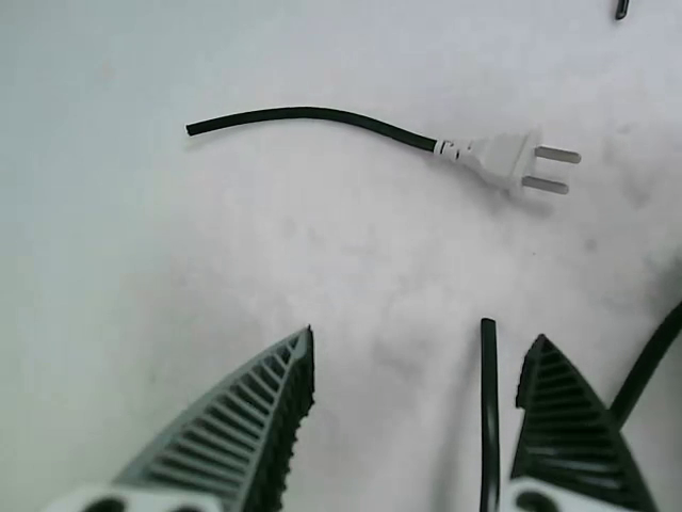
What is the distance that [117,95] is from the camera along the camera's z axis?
0.937 feet

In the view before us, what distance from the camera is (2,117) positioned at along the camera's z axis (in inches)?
12.44

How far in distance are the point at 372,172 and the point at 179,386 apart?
0.123 meters

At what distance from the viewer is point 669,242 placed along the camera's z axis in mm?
164

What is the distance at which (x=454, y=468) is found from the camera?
161mm

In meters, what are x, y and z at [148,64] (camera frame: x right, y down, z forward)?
(-0.114, -0.113, 0.287)

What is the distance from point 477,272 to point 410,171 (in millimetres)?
53

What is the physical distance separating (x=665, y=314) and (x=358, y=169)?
127 millimetres

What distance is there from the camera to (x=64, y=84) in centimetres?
30.7

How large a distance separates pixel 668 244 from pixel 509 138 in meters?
0.065

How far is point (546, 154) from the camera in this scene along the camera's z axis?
0.589ft

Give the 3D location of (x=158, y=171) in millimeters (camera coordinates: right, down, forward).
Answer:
(-96, -44, 253)

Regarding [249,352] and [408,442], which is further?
[249,352]

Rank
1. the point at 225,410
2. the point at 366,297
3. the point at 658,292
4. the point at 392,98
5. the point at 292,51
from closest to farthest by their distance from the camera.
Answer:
the point at 225,410
the point at 658,292
the point at 366,297
the point at 392,98
the point at 292,51

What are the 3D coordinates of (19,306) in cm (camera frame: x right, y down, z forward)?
(-16.7, 2.6, 25.0)

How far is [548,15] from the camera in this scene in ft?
0.692

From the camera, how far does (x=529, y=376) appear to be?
0.352 ft

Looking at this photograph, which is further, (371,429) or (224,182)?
(224,182)

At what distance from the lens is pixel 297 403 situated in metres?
0.108

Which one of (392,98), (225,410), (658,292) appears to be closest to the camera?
(225,410)

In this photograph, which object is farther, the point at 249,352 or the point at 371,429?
the point at 249,352

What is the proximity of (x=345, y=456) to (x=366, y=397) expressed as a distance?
2.1cm

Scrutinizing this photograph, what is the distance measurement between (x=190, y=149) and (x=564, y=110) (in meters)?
0.177
